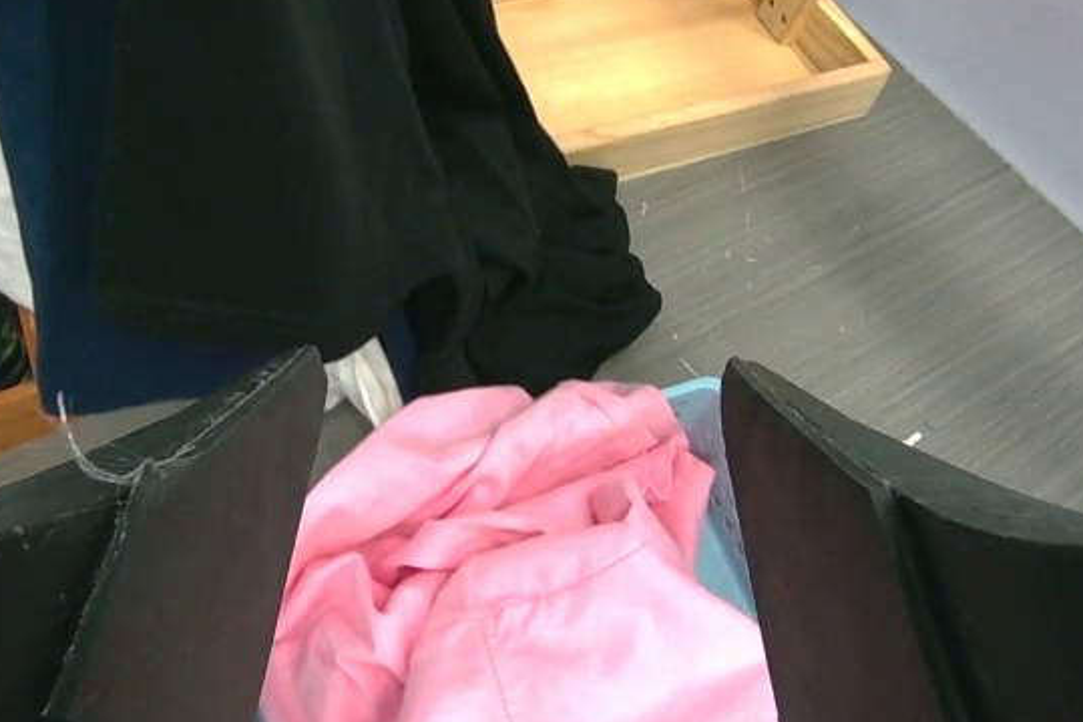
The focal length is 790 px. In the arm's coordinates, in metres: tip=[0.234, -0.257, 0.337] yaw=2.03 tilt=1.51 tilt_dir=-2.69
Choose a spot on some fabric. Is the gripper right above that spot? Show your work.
Fabric: pixel (495, 598)
Where the gripper would land: (462, 630)
Error right in the image ≈ 0.012 m
Error up in the image ≈ 0.014 m
Image right, in the arm's axes = (cos(yaw), sin(yaw)) = (cos(2.03), sin(2.03)) = (-0.443, 0.896)
Image up, in the arm's axes = (-sin(yaw), cos(yaw)) = (-0.896, -0.443)
Move = error right * image right + error up * image up = 0.012 * (-0.443, 0.896) + 0.014 * (-0.896, -0.443) = (-0.018, 0.005) m
New position = tip + move = (0.234, -0.257) + (-0.018, 0.005) = (0.216, -0.252) m
Distance to move = sqrt((-0.018)^2 + 0.005^2) = 0.019 m
Lined up (within 0.02 m)? 0.019 < 0.02, so yes
